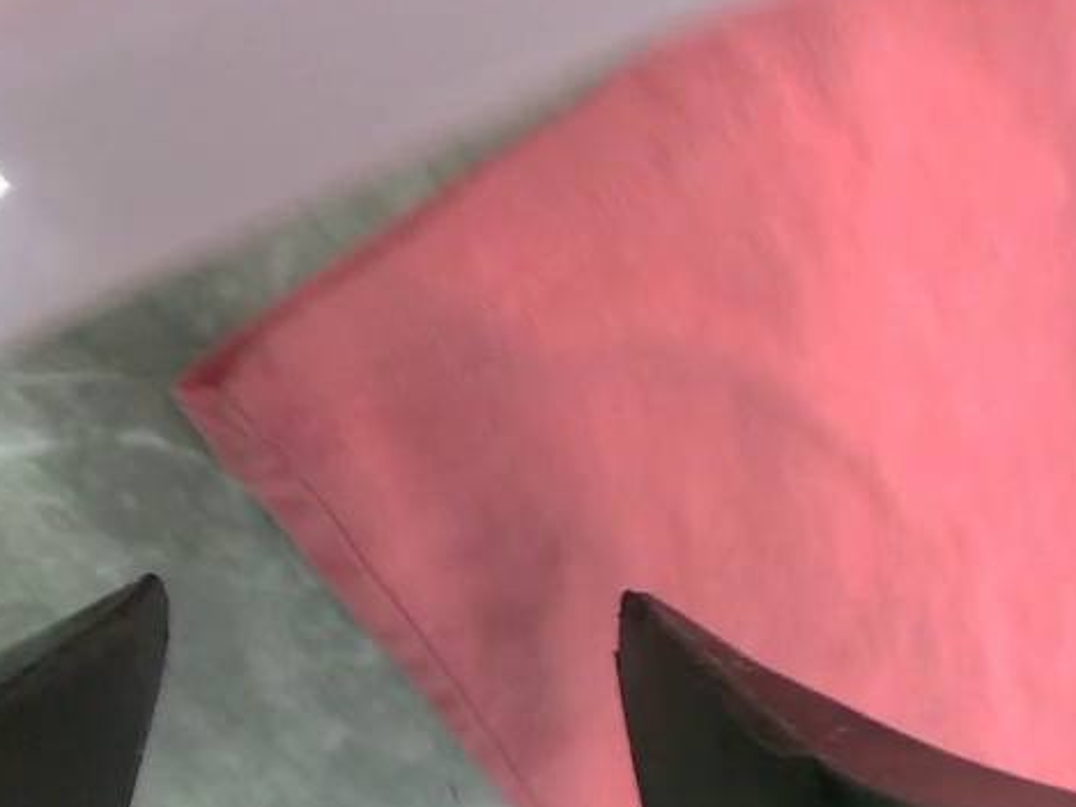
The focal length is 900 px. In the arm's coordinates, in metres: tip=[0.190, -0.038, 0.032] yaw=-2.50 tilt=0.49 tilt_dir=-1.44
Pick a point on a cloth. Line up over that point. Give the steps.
Cloth: at (782, 343)
Spot straight below the gripper: (360, 532)
Error right in the image ≈ 0.083 m
Error up in the image ≈ 0.033 m
Image right, in the arm's axes = (cos(yaw), sin(yaw)) = (cos(-2.50), sin(-2.50)) = (-0.801, -0.598)
Image up, in the arm's axes = (-sin(yaw), cos(yaw)) = (0.598, -0.801)
Move = error right × image right + error up × image up = 0.083 × (-0.801, -0.598) + 0.033 × (0.598, -0.801) = (-0.047, -0.076) m
Target = tip + move = (0.190, -0.038) + (-0.047, -0.076) = (0.143, -0.114) m
Length of the move = √((-0.047)² + (-0.076)²) = 0.089 m
Lined up already (within 0.02 m)? 0.089 ≥ 0.02, so no
